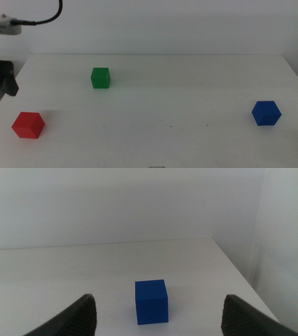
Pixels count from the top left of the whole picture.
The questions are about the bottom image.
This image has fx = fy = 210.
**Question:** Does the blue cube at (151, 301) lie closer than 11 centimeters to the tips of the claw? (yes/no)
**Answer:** no

